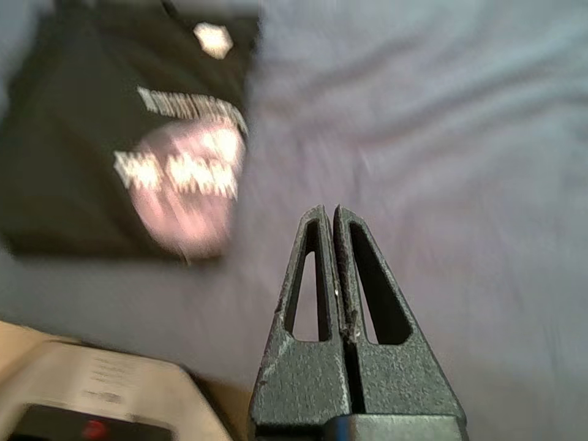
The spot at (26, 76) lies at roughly 43.4 cm from the camera.
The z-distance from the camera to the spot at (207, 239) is 34.3 cm.
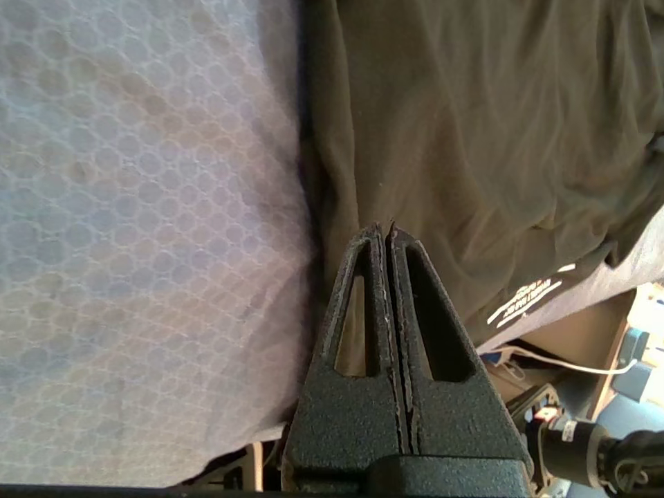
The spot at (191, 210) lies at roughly 15.8 cm from the camera.
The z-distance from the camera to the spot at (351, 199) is 19.0 cm.
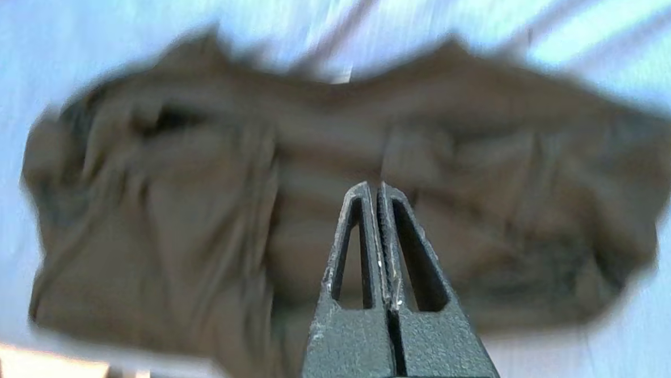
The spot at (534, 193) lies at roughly 24.6 cm from the camera.
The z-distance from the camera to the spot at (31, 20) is 32.9 cm.
